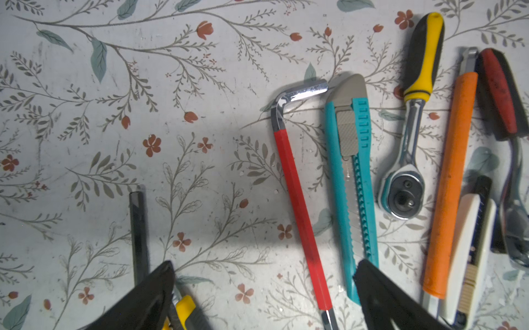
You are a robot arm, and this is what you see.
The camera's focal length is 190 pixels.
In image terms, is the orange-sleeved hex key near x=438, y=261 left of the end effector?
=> No
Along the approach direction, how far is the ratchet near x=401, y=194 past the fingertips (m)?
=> Close to 0.046 m.
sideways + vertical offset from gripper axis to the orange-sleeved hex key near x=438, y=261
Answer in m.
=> It's 0.124 m to the right and 0.029 m down.
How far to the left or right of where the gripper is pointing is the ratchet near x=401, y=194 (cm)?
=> My estimate is 9.8 cm to the right.
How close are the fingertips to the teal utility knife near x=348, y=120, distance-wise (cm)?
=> Looks like 11.1 cm.
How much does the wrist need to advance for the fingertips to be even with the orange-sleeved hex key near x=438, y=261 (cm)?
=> The orange-sleeved hex key near x=438, y=261 is 2.6 cm ahead.
